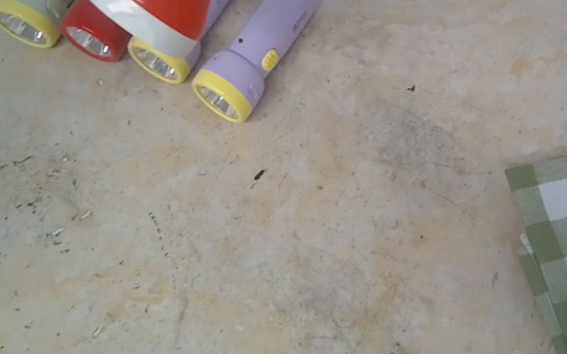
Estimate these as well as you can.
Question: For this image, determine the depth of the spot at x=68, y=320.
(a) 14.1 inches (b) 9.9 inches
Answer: (a) 14.1 inches

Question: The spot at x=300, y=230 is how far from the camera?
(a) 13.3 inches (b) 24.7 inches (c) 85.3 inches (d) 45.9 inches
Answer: (a) 13.3 inches

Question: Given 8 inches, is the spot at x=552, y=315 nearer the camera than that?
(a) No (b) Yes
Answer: (a) No

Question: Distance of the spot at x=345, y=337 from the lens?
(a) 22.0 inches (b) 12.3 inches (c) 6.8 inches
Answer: (b) 12.3 inches

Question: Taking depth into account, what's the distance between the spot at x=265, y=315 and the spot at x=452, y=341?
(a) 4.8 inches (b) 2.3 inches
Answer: (a) 4.8 inches

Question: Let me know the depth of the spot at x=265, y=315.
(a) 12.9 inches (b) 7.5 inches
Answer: (a) 12.9 inches

